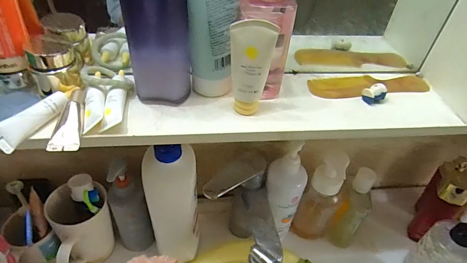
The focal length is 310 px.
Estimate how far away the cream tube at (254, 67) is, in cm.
31.6
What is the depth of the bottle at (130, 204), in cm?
48.2
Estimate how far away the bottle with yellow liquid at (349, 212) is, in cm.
53.7
